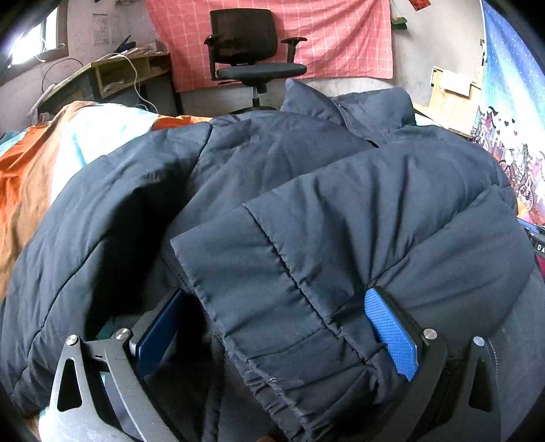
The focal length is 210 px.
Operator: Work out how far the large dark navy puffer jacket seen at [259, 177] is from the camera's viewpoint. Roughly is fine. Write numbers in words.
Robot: one hundred forty-seven millimetres
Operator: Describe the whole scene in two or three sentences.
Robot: A dark puffer jacket fills most of the view, with a two-jaw gripper reaching in at the bottom and part of the jacket between its jaws. Behind it are an office chair in front of a checked cloth, a wooden desk on the left, and a colourful patterned cloth on the right. Orange and pale fabric lies beside the jacket on the left.
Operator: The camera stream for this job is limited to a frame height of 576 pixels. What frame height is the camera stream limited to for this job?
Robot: The camera stream is limited to a frame height of 576 pixels.
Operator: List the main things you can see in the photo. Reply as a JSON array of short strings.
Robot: ["puffer jacket", "gripper jaws", "office chair", "wooden desk", "checked cloth", "orange fabric", "wall"]
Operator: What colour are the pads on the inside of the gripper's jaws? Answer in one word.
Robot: Blue
